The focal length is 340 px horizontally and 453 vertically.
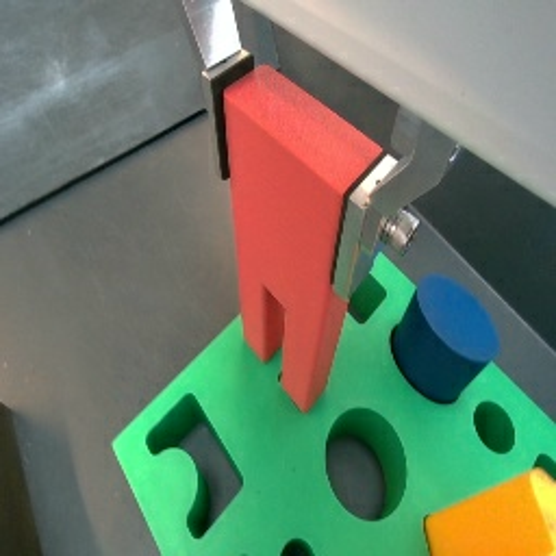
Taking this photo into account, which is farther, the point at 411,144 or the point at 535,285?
the point at 535,285

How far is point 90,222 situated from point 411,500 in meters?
0.363

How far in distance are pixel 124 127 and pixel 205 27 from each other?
32.9 cm

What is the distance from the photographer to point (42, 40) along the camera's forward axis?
1.229ft

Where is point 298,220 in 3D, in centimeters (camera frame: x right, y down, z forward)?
(1.0, -1.7, 13.2)

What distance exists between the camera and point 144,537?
244 mm

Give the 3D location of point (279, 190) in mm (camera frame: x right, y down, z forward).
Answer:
(3, -26, 133)

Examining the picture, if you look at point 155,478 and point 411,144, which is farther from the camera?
point 155,478

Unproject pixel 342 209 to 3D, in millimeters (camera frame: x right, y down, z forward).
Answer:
(23, -17, 113)

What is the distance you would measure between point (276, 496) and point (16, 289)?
302 millimetres

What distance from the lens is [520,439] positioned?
0.224 m

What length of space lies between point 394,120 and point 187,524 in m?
0.350

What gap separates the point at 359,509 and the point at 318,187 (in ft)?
0.680

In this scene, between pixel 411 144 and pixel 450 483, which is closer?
pixel 411 144

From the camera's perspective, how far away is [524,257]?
305 mm

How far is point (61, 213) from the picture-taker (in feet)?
1.239

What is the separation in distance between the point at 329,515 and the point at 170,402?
0.386 ft

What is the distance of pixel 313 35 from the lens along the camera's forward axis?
86 mm

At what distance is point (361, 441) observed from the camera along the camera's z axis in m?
0.268

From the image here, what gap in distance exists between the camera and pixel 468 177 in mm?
327

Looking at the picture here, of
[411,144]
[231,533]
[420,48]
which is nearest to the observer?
[420,48]

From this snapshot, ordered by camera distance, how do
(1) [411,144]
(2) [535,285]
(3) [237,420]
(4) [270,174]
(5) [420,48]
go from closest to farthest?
(5) [420,48] < (1) [411,144] < (4) [270,174] < (3) [237,420] < (2) [535,285]

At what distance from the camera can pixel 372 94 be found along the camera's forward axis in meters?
0.390
